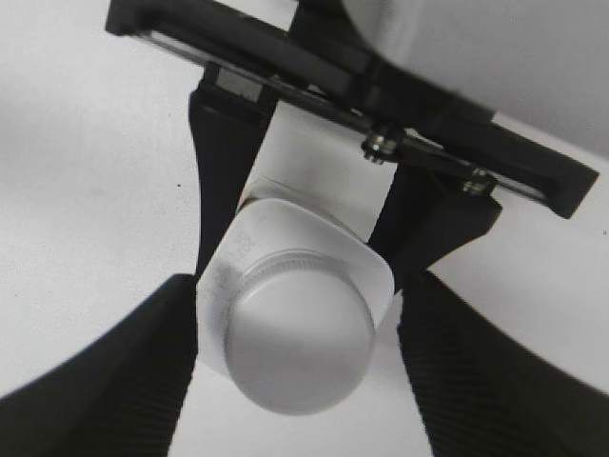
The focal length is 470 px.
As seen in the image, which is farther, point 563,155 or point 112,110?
point 112,110

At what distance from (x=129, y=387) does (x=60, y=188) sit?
0.168 metres

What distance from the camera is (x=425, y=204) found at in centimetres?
13.9

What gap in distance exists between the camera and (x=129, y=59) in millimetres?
215

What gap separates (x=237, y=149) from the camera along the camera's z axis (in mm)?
122

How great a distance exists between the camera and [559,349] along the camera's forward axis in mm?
257

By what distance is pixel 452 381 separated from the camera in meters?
0.091

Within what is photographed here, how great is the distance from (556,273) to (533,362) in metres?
0.199

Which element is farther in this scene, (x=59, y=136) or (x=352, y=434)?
(x=352, y=434)

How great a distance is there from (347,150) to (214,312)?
12.4 cm

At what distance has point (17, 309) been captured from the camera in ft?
0.719

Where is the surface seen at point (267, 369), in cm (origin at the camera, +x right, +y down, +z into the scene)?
(-0.9, 3.7, 10.8)

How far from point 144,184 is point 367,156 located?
0.137 meters

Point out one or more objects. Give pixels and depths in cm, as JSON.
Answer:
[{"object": "cap", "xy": [300, 332], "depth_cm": 10.8}]

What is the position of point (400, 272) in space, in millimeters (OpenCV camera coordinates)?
(30, 20, 149)

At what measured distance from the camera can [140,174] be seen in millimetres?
221

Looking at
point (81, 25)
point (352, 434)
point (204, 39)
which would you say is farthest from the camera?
point (352, 434)

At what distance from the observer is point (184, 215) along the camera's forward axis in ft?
0.740
